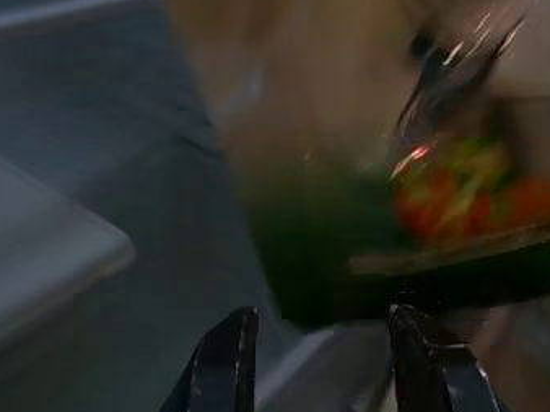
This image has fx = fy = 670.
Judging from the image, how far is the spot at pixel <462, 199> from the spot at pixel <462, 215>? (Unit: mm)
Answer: 3 mm
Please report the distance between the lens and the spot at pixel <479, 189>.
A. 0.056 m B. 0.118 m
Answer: B
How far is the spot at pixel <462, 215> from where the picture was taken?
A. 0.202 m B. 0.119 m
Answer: B
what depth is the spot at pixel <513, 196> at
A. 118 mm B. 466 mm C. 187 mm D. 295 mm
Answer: A
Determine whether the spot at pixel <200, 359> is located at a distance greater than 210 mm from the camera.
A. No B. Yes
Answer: A
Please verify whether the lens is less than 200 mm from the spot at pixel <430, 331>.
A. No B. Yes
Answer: B
